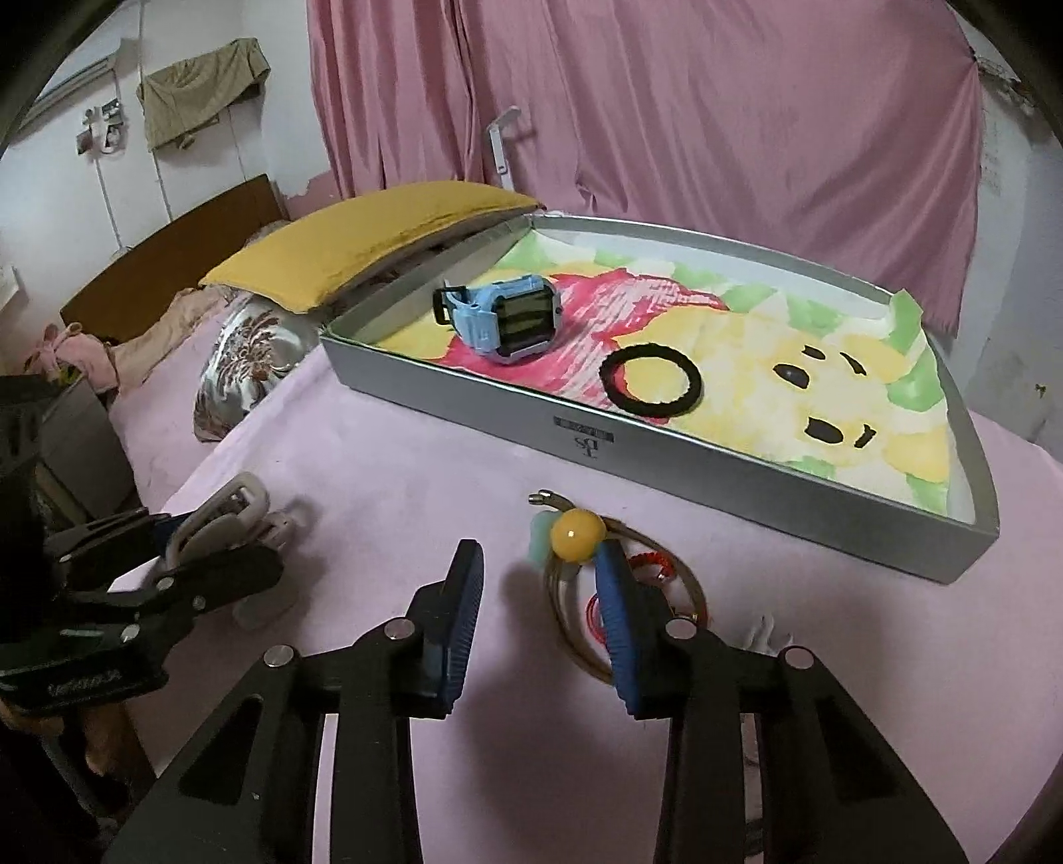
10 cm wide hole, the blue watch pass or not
yes
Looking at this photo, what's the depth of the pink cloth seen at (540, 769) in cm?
I'd say 9.3 cm.
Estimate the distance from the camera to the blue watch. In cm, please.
It's roughly 20.4 cm from the lens.
